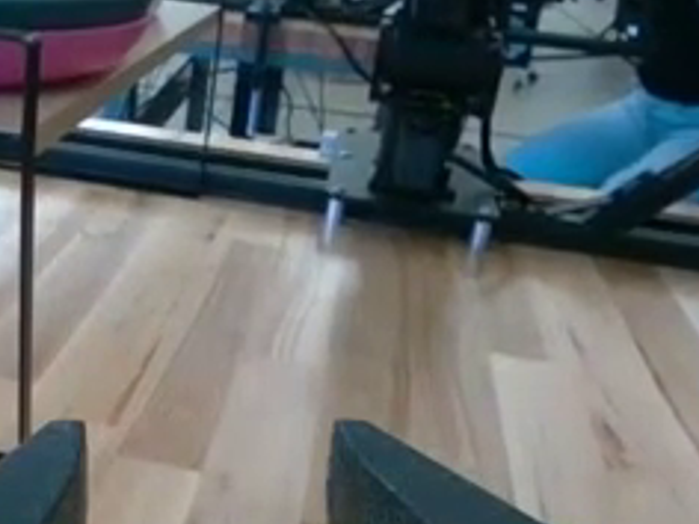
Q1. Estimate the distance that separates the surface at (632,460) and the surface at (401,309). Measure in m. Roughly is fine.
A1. I get 0.17 metres.

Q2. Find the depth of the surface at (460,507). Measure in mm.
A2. Roughly 84 millimetres.

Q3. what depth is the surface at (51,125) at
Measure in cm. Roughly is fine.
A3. Depth: 35 centimetres.

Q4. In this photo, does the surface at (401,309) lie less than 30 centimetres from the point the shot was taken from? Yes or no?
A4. no

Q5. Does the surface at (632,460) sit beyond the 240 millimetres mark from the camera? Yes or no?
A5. yes

